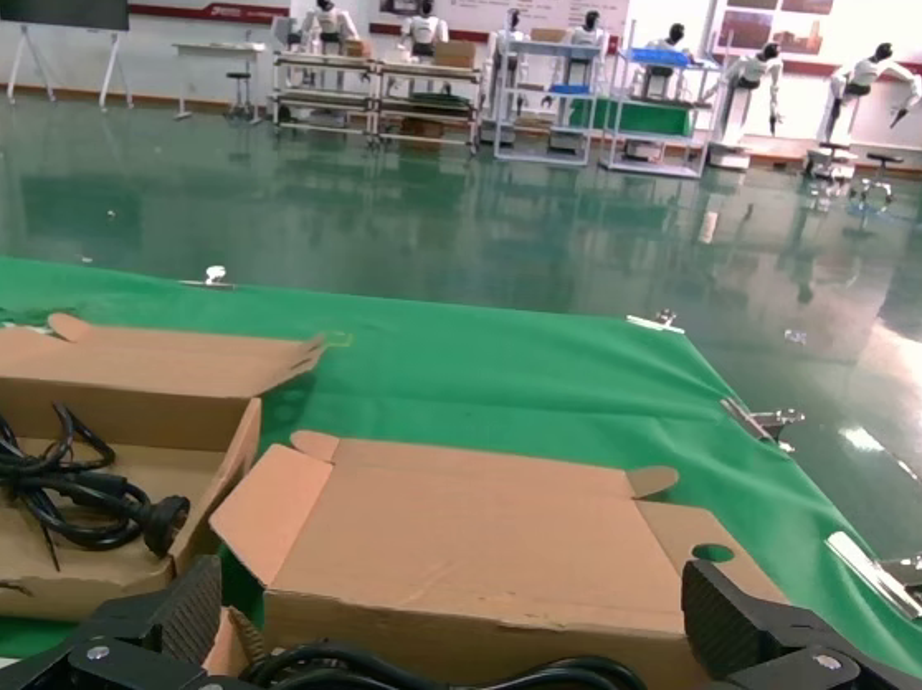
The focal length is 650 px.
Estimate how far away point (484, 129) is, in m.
6.331
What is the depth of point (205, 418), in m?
0.512
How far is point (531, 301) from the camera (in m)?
3.212
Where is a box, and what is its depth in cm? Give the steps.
Location: (466, 565)
Endpoints: (226, 542), (778, 597)
Size in pixels = sqrt((778 - 226)**2 + (597 - 542)**2) = 555 px
True size ~ 32.6 cm
Depth = focal length * true size / size in pixels = 650 * 32.6 / 555 = 38.2 cm
